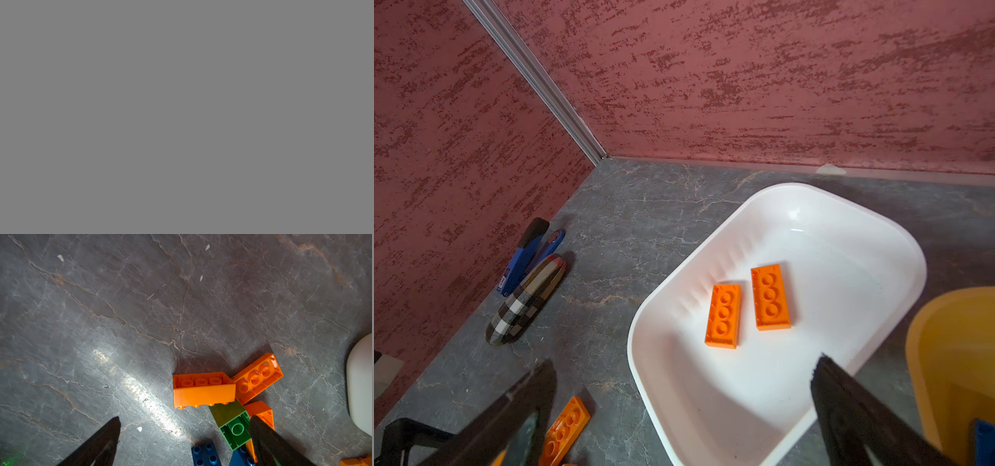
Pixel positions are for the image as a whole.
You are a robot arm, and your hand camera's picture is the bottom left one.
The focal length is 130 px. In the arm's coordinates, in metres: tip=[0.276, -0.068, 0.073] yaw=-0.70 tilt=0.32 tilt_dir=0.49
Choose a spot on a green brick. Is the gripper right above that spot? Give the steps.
Green brick: at (234, 430)
Spot straight below the gripper: (178, 397)
Offset right in the image ≈ 0.057 m
Offset up in the image ≈ -0.035 m
Image right, in the arm's axes = (cos(yaw), sin(yaw)) = (cos(-0.70), sin(-0.70)) = (0.765, -0.644)
Image up, in the arm's axes = (-sin(yaw), cos(yaw)) = (0.644, 0.765)
Move = offset right × image right + offset up × image up = 0.057 × (0.765, -0.644) + (-0.035) × (0.644, 0.765) = (0.021, -0.063) m
Goal = tip + move = (0.276, -0.068) + (0.021, -0.063) = (0.297, -0.131) m
Distance to move = √(0.021² + (-0.063)²) = 0.066 m
Lined up (within 0.02 m)? 0.066 ≥ 0.02, so no
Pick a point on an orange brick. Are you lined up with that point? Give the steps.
Orange brick: at (202, 393)
Spot straight below the gripper: (178, 397)
Offset right in the image ≈ 0.024 m
Offset up in the image ≈ 0.002 m
Image right, in the arm's axes = (cos(yaw), sin(yaw)) = (cos(-0.70), sin(-0.70)) = (0.765, -0.644)
Image up, in the arm's axes = (-sin(yaw), cos(yaw)) = (0.644, 0.765)
Move = offset right × image right + offset up × image up = 0.024 × (0.765, -0.644) + 0.002 × (0.644, 0.765) = (0.020, -0.014) m
Goal = tip + move = (0.276, -0.068) + (0.020, -0.014) = (0.296, -0.082) m
Distance to move = √(0.020² + (-0.014)²) = 0.024 m
Lined up (within 0.02 m)? 0.024 ≥ 0.02, so no
